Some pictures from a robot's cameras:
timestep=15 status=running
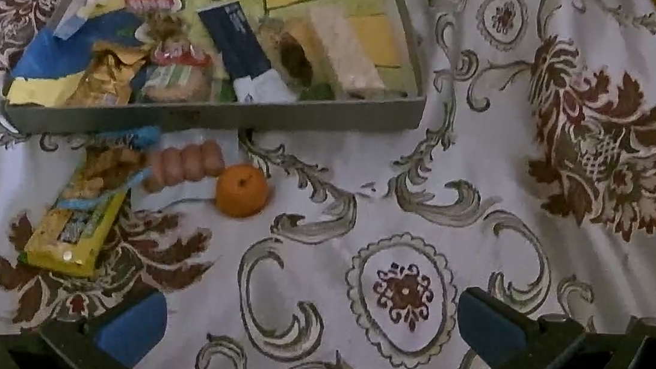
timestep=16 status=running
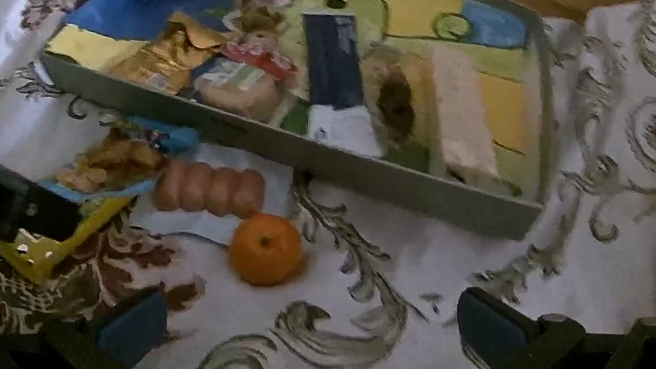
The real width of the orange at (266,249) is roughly 1.5 inches.
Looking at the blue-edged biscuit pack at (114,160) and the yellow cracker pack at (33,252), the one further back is the blue-edged biscuit pack.
